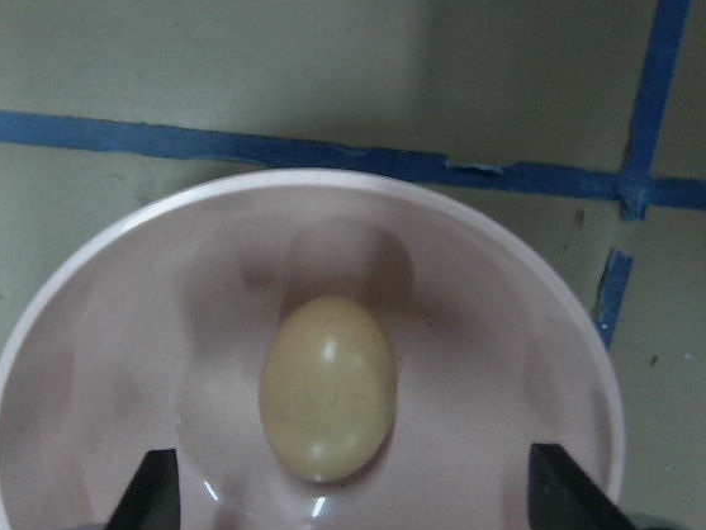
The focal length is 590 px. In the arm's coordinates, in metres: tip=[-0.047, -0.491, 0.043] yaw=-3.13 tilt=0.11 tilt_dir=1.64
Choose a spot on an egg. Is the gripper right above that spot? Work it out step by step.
Egg: at (327, 389)
Going straight down, the gripper lands at: (346, 443)
Gap right in the picture ≈ -0.006 m
Gap up in the picture ≈ 0.016 m
Picture right, in the arm's axes = (cos(yaw), sin(yaw)) = (cos(-3.13), sin(-3.13)) = (-1.000, -0.012)
Picture up, in the arm's axes = (-sin(yaw), cos(yaw)) = (0.012, -1.000)
Move = gap right * picture right + gap up * picture up = -0.006 * (-1.000, -0.012) + 0.016 * (0.012, -1.000) = (0.006, -0.016) m
New position = tip + move = (-0.047, -0.491) + (0.006, -0.016) = (-0.041, -0.507) m
Distance to move = sqrt(0.006^2 + (-0.016)^2) = 0.017 m
Lined up (within 0.02 m)? 0.017 < 0.02, so yes
